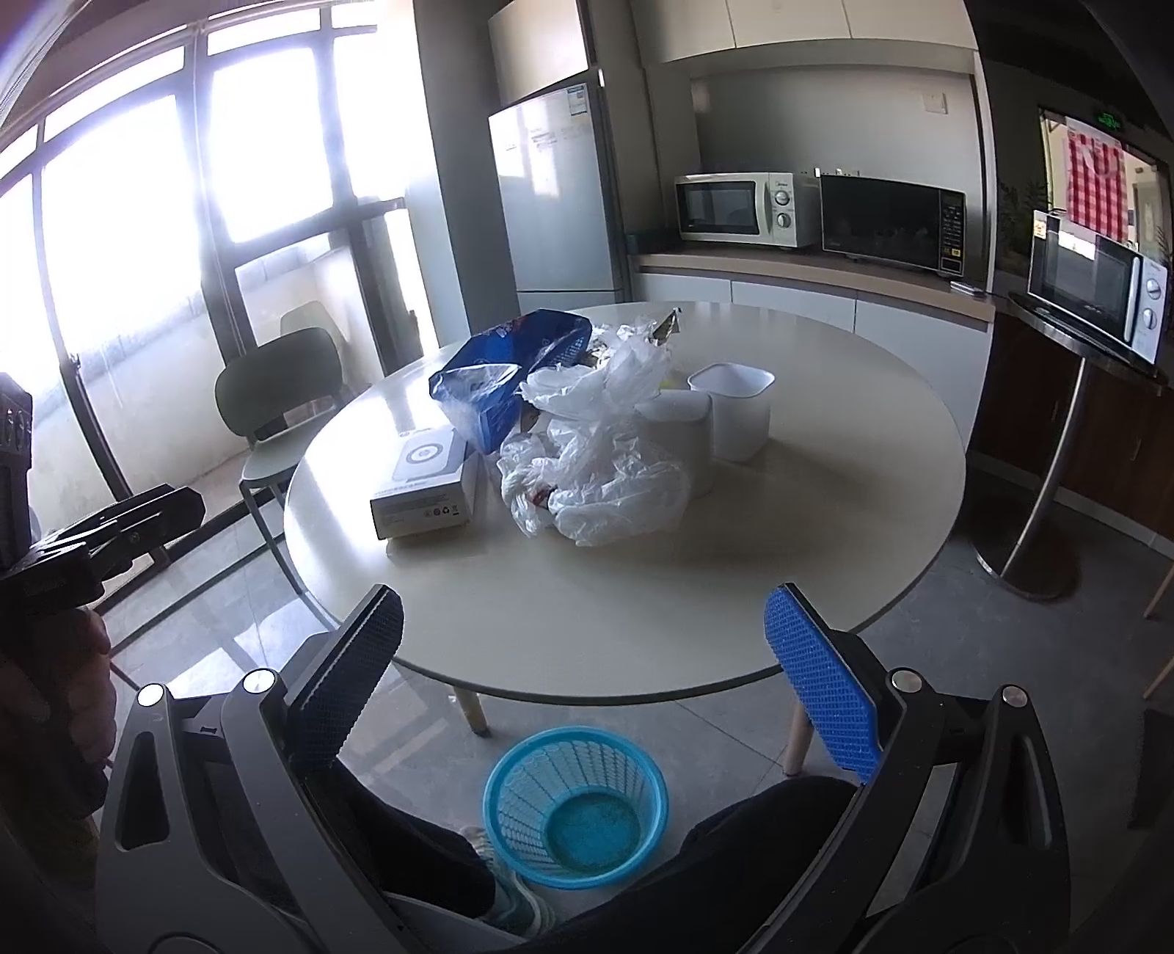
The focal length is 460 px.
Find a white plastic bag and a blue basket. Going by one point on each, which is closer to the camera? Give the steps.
White plastic bag: pixel (593, 478), depth ≈ 27.6 cm
Blue basket: pixel (577, 806), depth ≈ 68.7 cm
Compare the depths: 27.6 < 68.7
Closer to the camera: white plastic bag
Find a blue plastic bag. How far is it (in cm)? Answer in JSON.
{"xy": [475, 389], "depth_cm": 35.7}
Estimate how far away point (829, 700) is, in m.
0.074
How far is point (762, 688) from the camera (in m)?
0.881
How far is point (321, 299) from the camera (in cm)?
216.9
